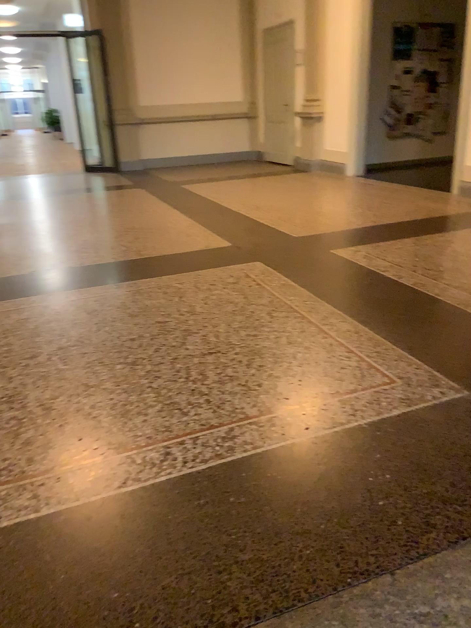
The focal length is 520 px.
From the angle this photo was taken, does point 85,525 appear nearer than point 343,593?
No

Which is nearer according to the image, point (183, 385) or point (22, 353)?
point (183, 385)

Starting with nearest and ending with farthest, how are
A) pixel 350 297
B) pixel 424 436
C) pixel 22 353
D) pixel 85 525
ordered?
pixel 85 525 < pixel 424 436 < pixel 22 353 < pixel 350 297

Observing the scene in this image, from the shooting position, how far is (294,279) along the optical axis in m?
3.22

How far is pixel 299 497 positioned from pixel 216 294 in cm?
172

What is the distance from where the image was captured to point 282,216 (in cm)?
487

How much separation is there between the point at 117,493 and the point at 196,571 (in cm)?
37

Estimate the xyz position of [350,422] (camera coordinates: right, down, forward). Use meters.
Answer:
(0.40, 0.40, 1.79)

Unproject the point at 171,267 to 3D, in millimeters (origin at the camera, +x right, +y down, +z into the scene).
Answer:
(-433, -274, 3588)

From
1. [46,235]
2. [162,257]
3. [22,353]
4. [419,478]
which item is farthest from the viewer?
[46,235]

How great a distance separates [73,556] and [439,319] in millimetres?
1959

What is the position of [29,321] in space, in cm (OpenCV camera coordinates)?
(-110, 8, 280)

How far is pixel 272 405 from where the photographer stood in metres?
1.93

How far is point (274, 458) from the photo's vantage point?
64.3 inches

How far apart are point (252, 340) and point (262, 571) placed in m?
1.29

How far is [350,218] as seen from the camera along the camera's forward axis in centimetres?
471

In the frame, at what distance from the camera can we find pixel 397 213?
15.7 feet

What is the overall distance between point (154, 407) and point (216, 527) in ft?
2.14

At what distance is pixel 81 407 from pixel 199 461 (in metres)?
0.57

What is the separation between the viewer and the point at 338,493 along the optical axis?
4.82 ft

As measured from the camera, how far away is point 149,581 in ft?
4.04

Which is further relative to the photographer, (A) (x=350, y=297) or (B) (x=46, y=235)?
(B) (x=46, y=235)

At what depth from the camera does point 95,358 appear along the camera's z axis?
234cm
